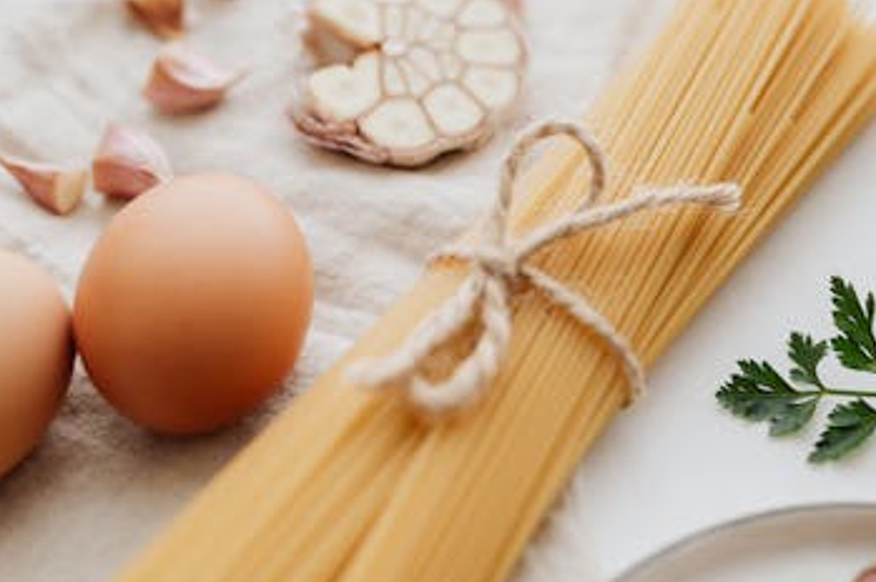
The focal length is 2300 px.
the garlic clove at (186, 81) depth value	0.55m
the garlic clove at (186, 81) distance from the twine bow at (518, 277)	0.12m
estimated depth of the twine bow at (518, 277)	0.47m
the bundle of spaghetti at (475, 482) camera depth	0.45m
the brown egg at (194, 302) camera depth	0.46m
the spot at pixel (417, 450) depth estimate	0.45m
